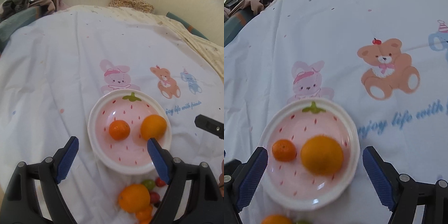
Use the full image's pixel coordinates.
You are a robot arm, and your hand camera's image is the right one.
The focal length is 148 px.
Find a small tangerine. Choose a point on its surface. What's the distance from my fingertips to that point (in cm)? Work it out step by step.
Where the fingertips would meet: pixel (316, 150), depth ~ 12.9 cm
Small tangerine: pixel (284, 150), depth ~ 25.0 cm
Forward = object depth - fingertip depth = 25.0 - 12.9 = 12.1 cm
Right of the fingertips ~ -5.6 cm
Down from the fingertips ~ 3.5 cm
Straight-line distance = sqrt(forward**2 + right**2 + down**2) = sqrt(12.1**2 + (-5.6)**2 + 3.5**2) = 13.8 cm
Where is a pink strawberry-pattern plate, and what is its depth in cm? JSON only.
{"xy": [283, 192], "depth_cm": 22.6}
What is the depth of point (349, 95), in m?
0.25
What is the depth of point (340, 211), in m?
0.18
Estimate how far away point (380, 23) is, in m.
0.28
